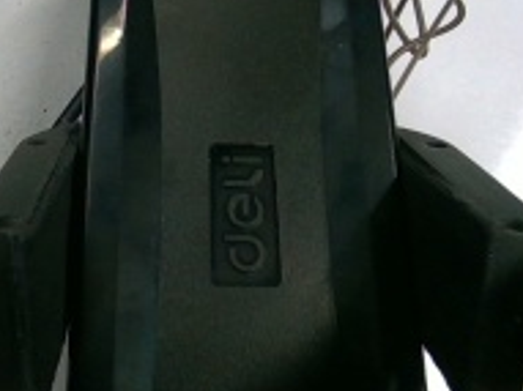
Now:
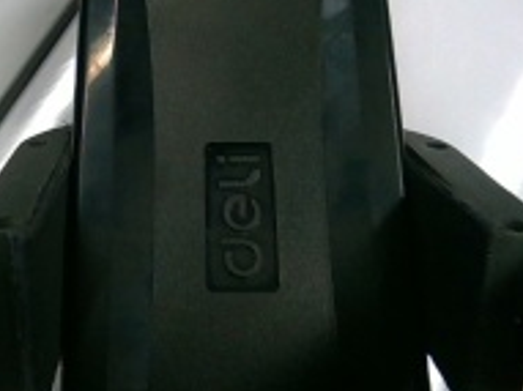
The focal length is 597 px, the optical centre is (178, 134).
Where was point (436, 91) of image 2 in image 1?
out of view
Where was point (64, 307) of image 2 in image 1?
on the gripper
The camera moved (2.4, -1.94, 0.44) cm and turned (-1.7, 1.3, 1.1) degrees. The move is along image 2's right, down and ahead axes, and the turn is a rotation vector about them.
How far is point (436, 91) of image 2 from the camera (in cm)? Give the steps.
Match in image 1: out of view, so can't triangulate
Depth ≈ 13.3 cm
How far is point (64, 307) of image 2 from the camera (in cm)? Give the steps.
Match in image 1: it moves with the camera, so can't triangulate
Depth ≈ 7.8 cm
